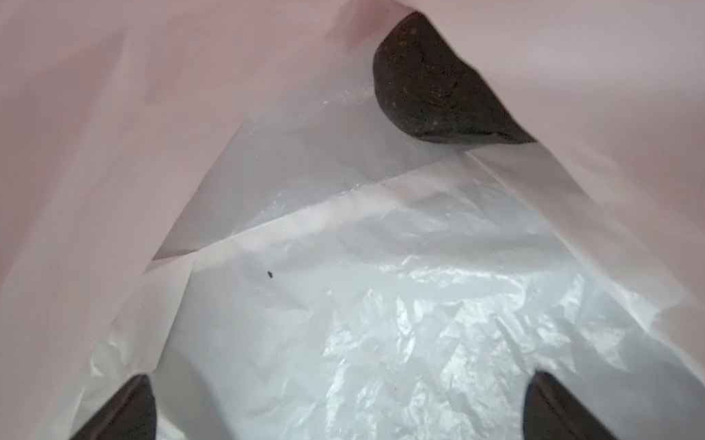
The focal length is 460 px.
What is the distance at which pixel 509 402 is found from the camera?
0.20 m

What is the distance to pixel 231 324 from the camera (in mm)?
276

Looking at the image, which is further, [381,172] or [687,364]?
[381,172]

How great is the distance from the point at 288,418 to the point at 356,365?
5.0cm

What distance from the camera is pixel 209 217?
286 millimetres

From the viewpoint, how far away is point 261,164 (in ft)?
0.87

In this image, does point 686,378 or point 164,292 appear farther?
point 164,292

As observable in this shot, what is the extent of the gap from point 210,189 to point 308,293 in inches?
3.64

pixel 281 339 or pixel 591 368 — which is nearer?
pixel 591 368

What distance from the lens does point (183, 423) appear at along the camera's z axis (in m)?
0.29

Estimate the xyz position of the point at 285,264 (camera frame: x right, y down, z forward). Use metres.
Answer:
(-0.037, 0.021, 0.257)

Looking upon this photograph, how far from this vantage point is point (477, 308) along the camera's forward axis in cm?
20.8

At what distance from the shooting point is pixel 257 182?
26.7cm

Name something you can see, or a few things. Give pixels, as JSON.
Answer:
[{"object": "dark fruit", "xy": [431, 96]}]

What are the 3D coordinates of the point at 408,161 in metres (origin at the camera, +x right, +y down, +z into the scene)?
(0.027, -0.027, 0.222)

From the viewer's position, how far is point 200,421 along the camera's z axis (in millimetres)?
285

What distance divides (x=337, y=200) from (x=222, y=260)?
86 millimetres

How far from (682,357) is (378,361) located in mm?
118
